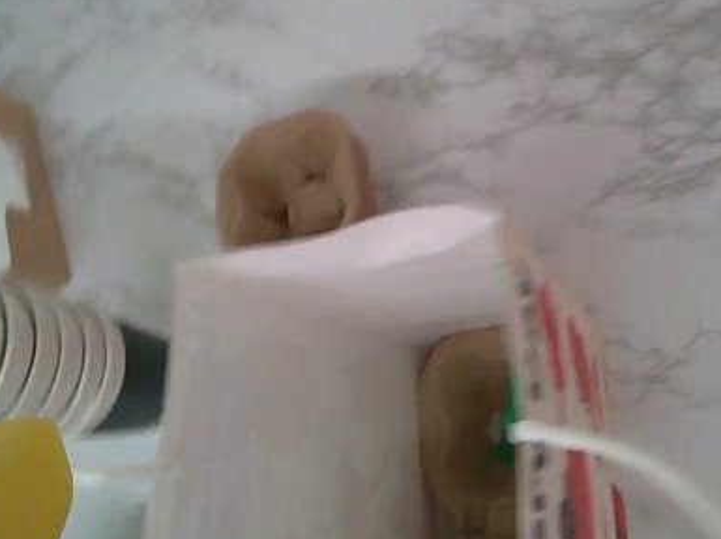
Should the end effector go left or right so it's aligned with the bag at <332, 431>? left
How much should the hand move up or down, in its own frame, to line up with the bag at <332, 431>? down 173 mm
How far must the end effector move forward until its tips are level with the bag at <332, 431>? 184 mm
